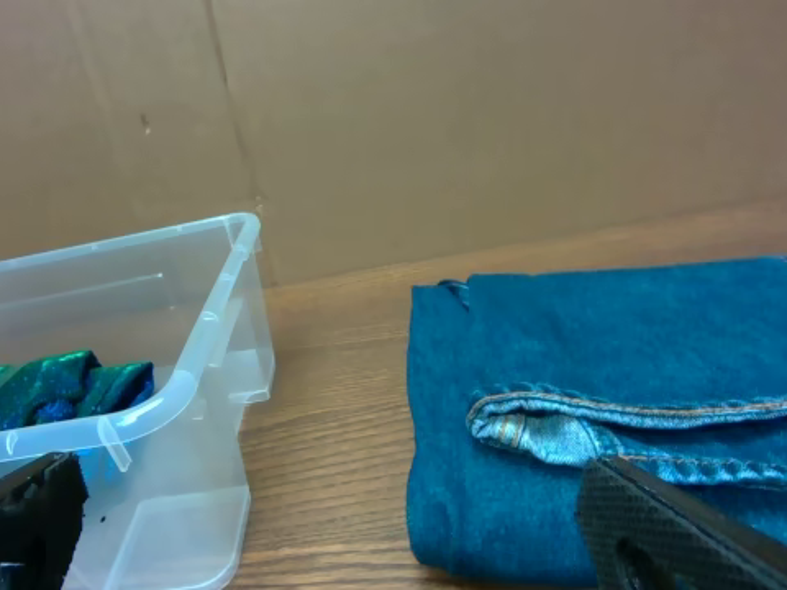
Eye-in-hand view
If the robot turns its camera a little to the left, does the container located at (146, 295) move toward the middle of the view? yes
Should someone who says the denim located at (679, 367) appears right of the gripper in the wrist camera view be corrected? no
